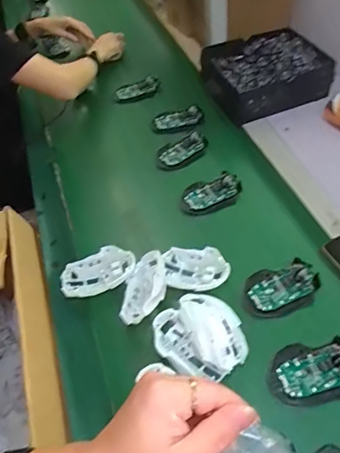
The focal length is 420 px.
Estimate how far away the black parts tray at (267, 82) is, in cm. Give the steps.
Edges: (211, 96), (330, 56)
Real size ≈ 28.1 cm
Apparent size = √((330 - 211)² + (96 - 56)²) = 126 px
Distance from the camera = focal length × real size / apparent size = 420 × 28.1 / 126 = 93.7 cm
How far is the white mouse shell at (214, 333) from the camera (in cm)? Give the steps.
Edges: (187, 293), (229, 373)
Real size ≈ 12.2 cm
Apparent size = √((229 - 187)² + (373 - 293)²) = 90 px
Distance from the camera = focal length × real size / apparent size = 420 × 12.2 / 90 = 56.9 cm
